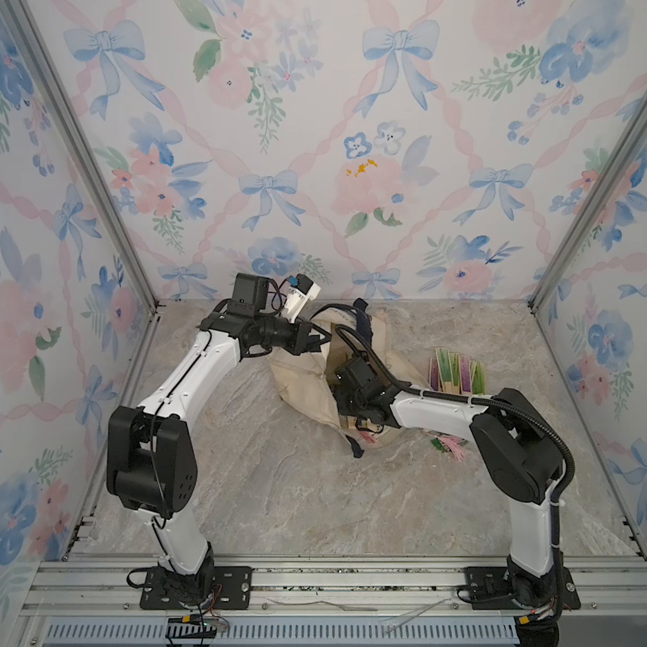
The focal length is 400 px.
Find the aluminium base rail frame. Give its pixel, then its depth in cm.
(298, 601), 75.1 cm
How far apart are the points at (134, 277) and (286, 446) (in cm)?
65.6
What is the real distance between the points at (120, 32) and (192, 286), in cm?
63.1
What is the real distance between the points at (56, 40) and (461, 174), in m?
0.873
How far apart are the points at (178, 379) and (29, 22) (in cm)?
72.6
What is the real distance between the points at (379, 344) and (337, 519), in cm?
38.3
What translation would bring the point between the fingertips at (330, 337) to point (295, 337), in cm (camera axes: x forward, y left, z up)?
-8.3, 6.7, -0.2
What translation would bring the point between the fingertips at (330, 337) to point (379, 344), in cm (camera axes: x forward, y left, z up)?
7.5, -11.2, -1.4
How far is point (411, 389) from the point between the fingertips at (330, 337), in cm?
21.4
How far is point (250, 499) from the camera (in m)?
0.867
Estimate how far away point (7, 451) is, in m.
0.675
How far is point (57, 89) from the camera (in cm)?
79.4
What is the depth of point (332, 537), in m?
0.820
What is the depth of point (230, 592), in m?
0.750
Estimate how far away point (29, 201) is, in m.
0.759
